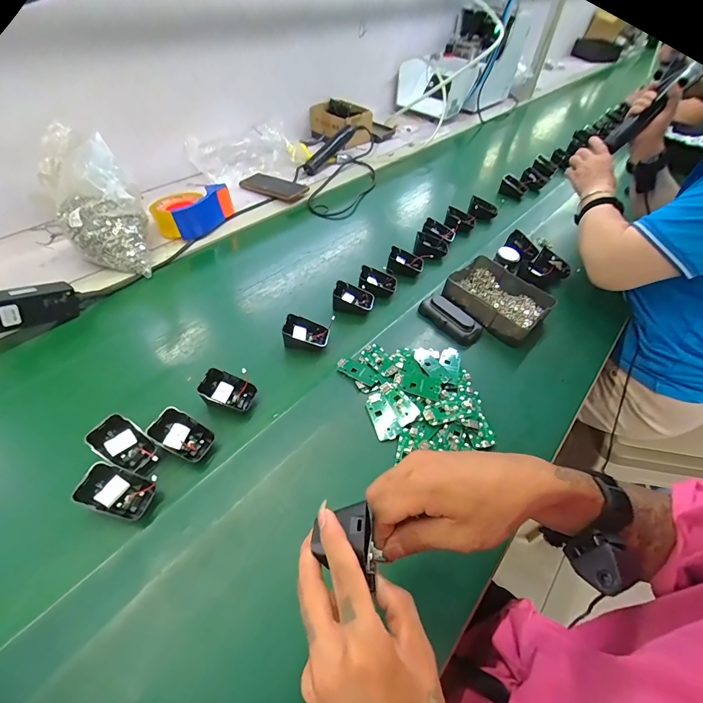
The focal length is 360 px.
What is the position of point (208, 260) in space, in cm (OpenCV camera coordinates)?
(-30.7, -19.5, 77.5)

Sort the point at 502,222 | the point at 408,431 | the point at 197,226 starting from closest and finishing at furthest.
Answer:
the point at 408,431
the point at 197,226
the point at 502,222

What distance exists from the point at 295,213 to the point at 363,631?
0.800m

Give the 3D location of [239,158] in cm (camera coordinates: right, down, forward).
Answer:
(-28.8, -49.6, 93.1)

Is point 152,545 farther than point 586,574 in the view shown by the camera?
Yes

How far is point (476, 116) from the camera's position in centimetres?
135.1

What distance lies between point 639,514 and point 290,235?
753mm

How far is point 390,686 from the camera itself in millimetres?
186

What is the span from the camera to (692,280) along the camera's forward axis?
0.592 metres

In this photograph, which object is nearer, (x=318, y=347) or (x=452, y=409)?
(x=452, y=409)

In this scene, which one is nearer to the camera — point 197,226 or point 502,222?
point 197,226

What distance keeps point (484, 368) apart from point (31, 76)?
1.629 metres

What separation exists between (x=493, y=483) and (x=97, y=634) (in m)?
0.370

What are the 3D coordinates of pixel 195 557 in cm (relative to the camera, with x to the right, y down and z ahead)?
(-15.6, 20.7, 36.3)

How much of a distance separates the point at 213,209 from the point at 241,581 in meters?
0.666

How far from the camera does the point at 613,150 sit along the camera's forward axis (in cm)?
78.2

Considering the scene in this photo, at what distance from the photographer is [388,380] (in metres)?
0.507

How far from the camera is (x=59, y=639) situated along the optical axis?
0.318 metres

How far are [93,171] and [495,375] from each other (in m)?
0.667

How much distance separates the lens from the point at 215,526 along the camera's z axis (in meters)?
0.380

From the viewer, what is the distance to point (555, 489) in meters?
0.264

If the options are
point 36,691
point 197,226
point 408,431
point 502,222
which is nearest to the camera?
point 36,691

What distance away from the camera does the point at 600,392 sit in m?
0.744
